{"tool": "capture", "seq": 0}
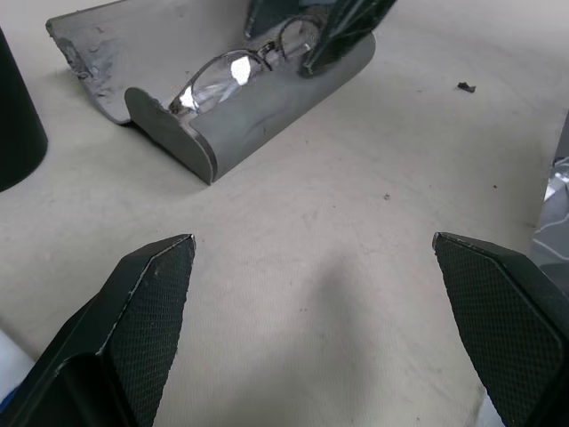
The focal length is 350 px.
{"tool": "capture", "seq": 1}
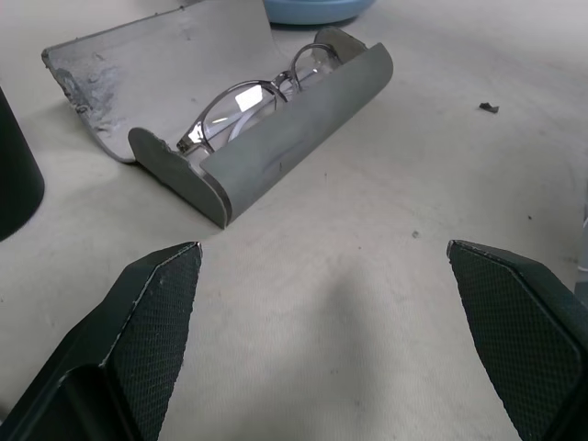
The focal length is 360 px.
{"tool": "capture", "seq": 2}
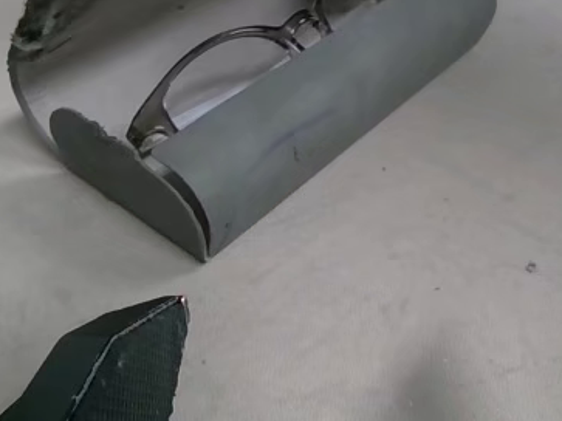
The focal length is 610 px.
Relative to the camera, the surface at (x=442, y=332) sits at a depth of 0.145 m.
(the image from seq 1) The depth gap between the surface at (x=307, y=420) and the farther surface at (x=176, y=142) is 0.076 m.
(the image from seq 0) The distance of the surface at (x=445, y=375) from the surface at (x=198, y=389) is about 0.085 m.
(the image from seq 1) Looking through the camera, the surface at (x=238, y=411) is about 0.110 m away.
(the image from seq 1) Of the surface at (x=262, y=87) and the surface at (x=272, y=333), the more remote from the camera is the surface at (x=262, y=87).
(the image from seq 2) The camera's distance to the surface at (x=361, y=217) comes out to 0.174 m.
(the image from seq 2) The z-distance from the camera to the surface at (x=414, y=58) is 0.205 m.
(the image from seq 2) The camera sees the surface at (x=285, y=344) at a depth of 0.143 m.
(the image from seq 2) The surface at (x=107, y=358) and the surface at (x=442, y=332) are 0.094 m apart.
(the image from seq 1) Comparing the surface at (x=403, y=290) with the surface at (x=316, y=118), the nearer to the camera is the surface at (x=403, y=290).
